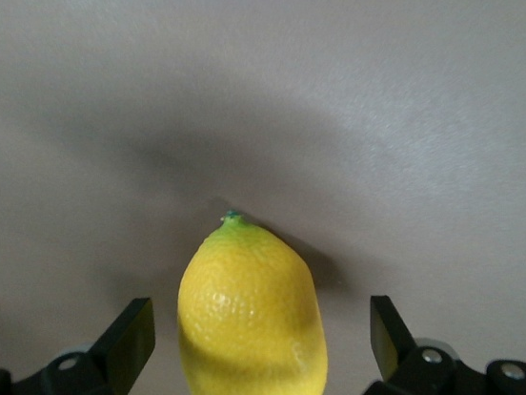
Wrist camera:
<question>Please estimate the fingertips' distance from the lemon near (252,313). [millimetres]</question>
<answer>34</answer>
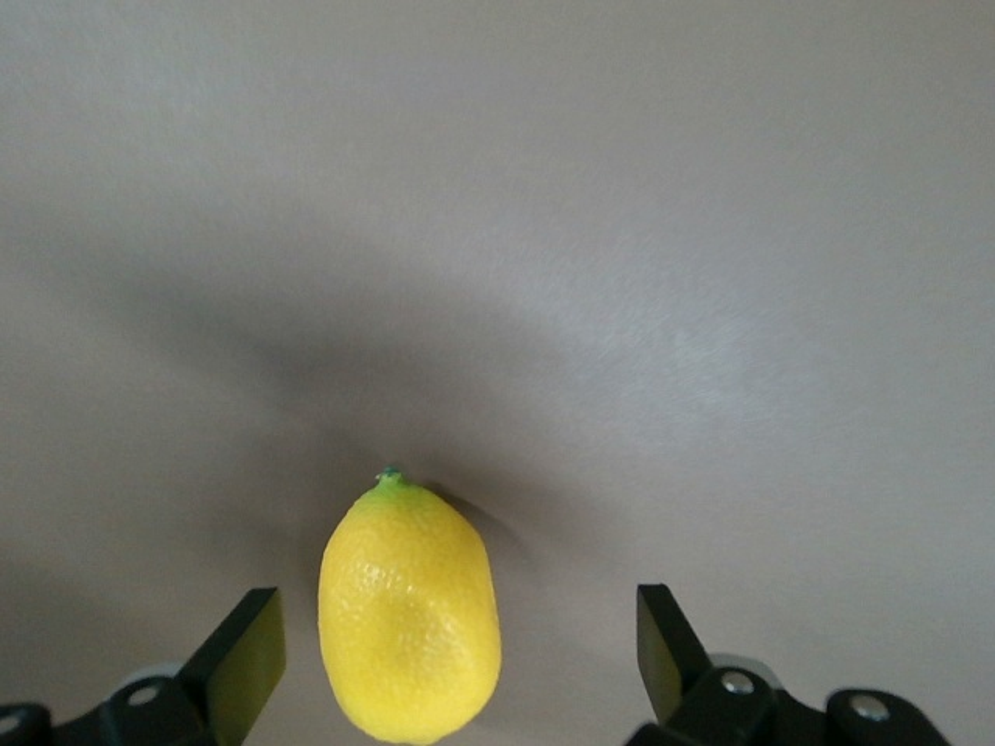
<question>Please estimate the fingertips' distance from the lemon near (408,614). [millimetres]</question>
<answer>28</answer>
